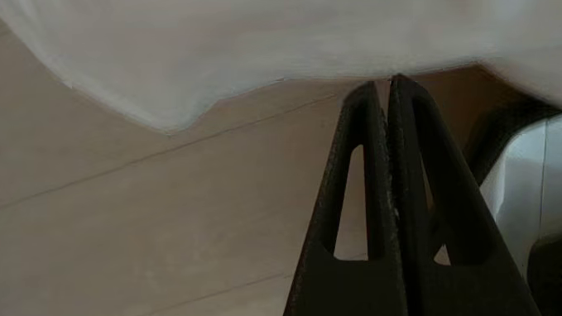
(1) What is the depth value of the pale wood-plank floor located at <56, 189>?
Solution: About 26.9 inches
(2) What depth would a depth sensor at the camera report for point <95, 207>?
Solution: About 27.0 inches
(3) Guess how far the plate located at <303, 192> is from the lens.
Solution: Not visible
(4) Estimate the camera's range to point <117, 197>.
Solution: About 26.8 inches
